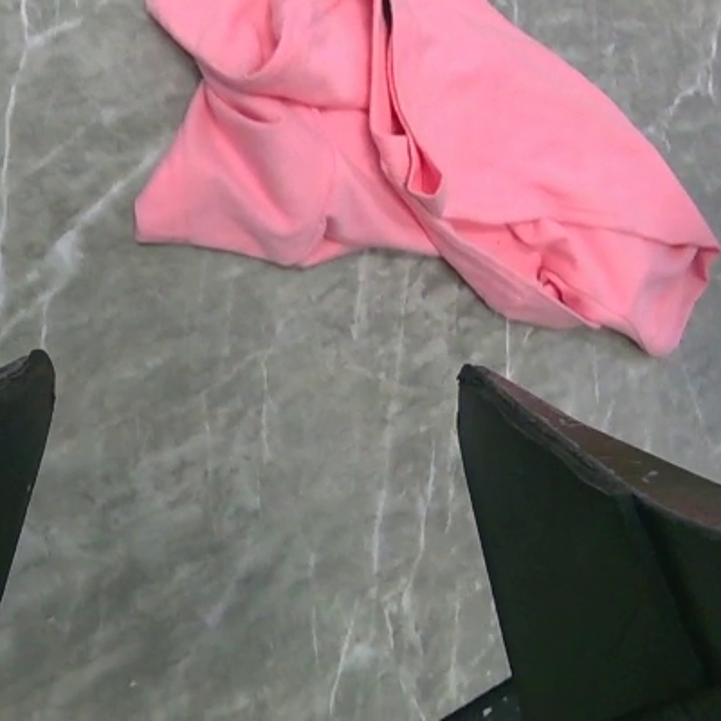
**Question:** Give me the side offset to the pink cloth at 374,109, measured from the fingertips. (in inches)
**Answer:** That's 1.9 in right.

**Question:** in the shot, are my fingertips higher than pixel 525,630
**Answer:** Yes.

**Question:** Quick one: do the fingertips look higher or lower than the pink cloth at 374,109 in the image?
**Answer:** In the image, the fingertips appear lower than the pink cloth at 374,109.

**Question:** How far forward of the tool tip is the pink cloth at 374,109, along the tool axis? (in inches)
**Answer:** About 8.2 in.

